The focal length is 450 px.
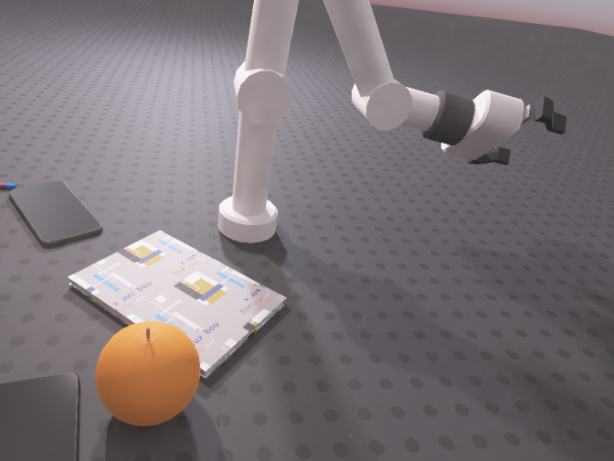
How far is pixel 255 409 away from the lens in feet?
1.242

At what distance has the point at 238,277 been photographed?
509mm

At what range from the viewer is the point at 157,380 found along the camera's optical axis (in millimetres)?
312

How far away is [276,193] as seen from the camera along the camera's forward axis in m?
0.725

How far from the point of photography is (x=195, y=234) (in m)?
0.587

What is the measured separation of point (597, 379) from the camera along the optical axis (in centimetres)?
48.4

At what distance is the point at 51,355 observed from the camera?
385 mm

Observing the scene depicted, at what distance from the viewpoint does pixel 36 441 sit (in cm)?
31.1

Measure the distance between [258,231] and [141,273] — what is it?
0.522 feet

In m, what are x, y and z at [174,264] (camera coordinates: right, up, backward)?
(-0.154, -0.040, -0.509)

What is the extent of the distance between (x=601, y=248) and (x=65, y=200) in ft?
2.627

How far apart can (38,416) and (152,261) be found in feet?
0.693

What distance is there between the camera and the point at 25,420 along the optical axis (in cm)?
32.3

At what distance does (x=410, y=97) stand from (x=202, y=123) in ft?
1.717

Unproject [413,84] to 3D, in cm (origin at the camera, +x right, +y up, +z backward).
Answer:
(36.0, 50.0, -157.8)

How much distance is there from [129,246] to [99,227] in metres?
0.062

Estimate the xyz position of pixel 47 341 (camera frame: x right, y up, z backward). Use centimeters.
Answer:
(-24.1, -10.3, -39.7)
